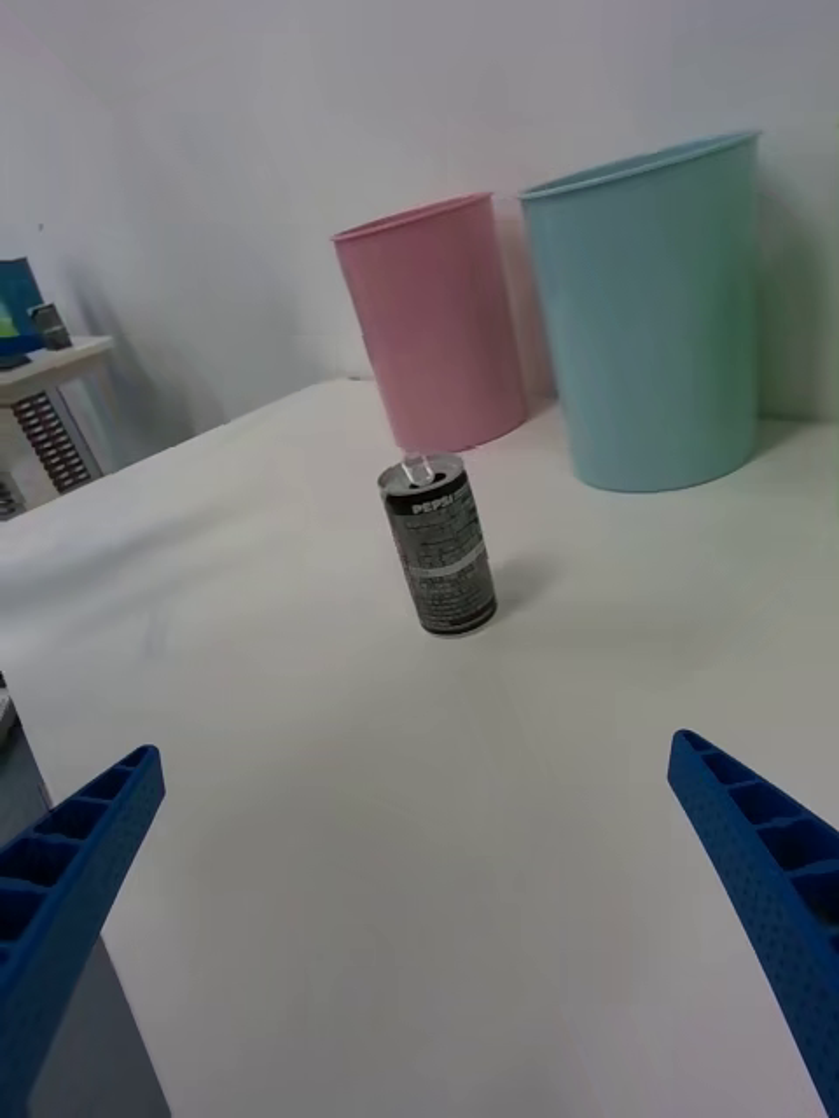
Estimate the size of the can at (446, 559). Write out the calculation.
Physical size ≈ 10.9 cm
Edge pixels: (416, 459), (468, 631)
Apparent size = √((468 - 416)² + (631 - 459)²) = 180 px
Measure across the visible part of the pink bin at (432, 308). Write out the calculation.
Physical size ≈ 14.4 cm
Edge pixels: (368, 346), (508, 311)
Apparent size = √((508 - 368)² + (346 - 311)²) = 144 px
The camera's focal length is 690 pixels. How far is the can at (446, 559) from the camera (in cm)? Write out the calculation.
Distance from the camera = focal length · physical size / apparent size = 690 · 10.9 / 180 = 41.8 cm
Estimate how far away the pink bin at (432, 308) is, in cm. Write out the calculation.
Distance from the camera = focal length · physical size / apparent size = 690 · 14.4 / 144 = 69.0 cm
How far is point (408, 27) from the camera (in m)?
0.671
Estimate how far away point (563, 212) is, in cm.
45.1
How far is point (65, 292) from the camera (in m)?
2.196
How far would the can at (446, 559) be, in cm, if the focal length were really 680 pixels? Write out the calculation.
Distance from the camera = focal length · physical size / apparent size = 680 · 10.9 / 180 = 41.2 cm
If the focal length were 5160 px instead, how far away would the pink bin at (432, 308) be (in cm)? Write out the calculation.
Distance from the camera = focal length · physical size / apparent size = 5160 · 14.4 / 144 = 516.0 cm
